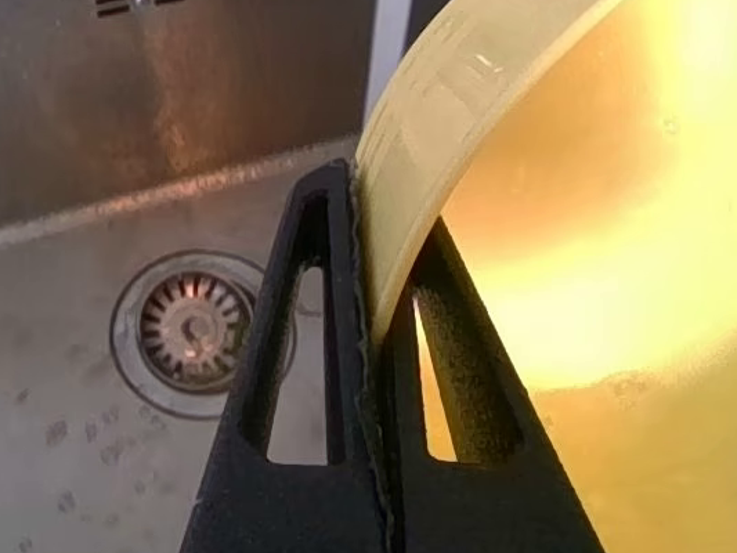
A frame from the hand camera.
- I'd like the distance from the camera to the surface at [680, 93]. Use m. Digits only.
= 0.185
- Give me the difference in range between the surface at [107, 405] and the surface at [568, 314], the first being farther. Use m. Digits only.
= 0.309
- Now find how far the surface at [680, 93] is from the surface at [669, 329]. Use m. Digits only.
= 0.051
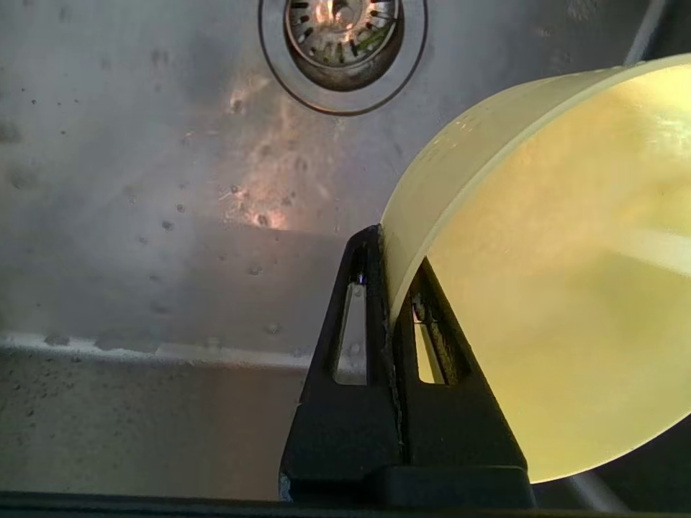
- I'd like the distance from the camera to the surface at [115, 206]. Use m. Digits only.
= 0.303
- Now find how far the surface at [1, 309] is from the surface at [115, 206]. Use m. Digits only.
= 0.108
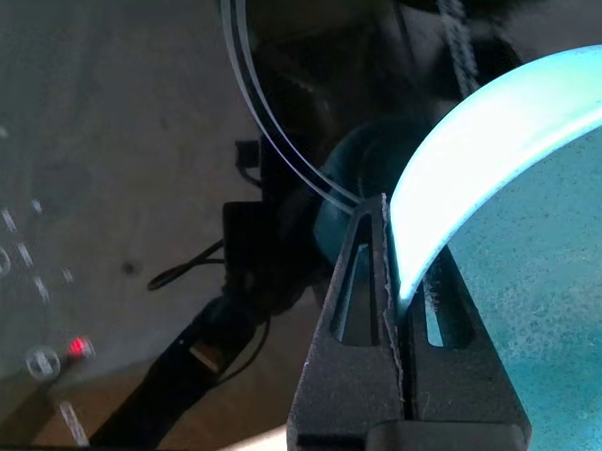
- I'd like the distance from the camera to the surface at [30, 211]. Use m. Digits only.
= 0.185
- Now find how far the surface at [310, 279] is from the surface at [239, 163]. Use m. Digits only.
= 0.061
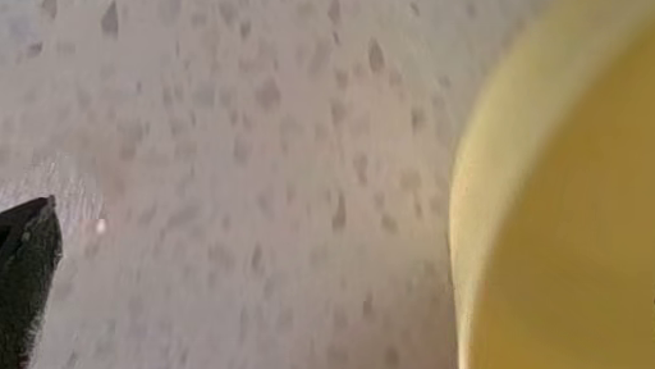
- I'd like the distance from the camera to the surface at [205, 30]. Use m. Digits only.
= 0.141
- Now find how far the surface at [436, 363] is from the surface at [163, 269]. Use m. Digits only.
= 0.061
